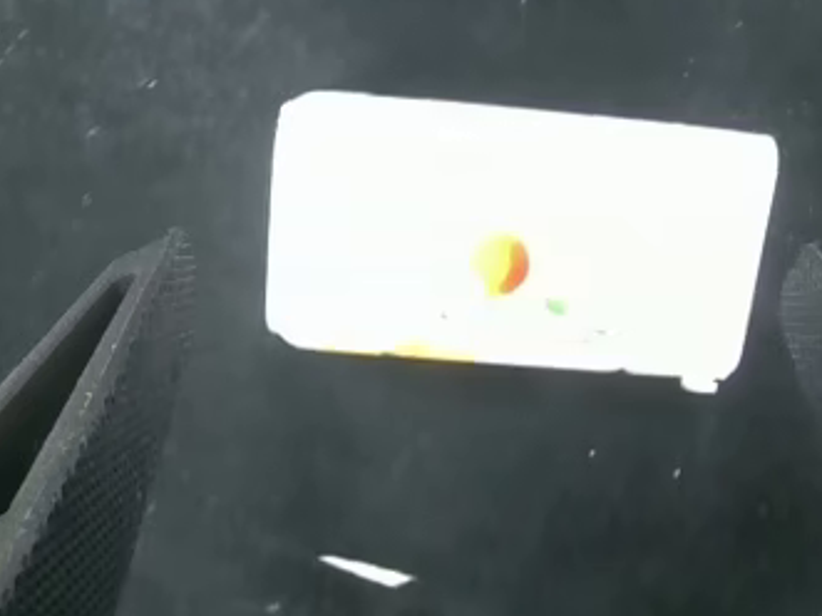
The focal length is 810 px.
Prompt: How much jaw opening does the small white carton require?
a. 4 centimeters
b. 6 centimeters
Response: a

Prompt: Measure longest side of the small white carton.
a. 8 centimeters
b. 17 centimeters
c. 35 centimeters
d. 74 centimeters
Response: a

